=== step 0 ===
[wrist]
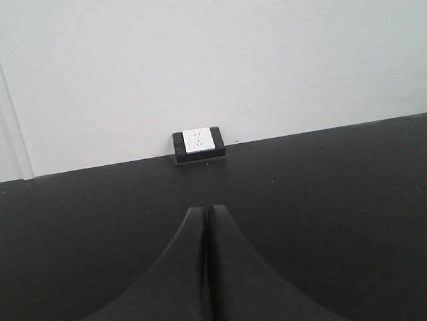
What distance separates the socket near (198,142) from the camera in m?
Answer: Around 0.966 meters
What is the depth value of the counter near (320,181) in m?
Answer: Around 0.740 meters
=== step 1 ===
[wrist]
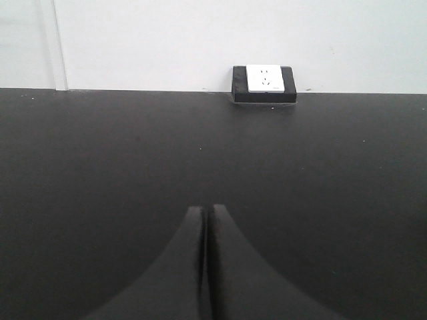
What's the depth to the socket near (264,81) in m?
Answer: Around 0.787 meters
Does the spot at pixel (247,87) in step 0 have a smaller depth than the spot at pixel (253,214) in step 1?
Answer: No
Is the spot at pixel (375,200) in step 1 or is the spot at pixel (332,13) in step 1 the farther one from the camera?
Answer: The spot at pixel (332,13) in step 1
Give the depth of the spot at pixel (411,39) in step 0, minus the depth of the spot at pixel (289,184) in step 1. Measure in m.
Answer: 0.611 meters
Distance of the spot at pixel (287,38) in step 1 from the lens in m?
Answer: Around 0.809 meters
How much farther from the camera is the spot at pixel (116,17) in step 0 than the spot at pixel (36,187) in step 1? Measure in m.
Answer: 0.456 meters
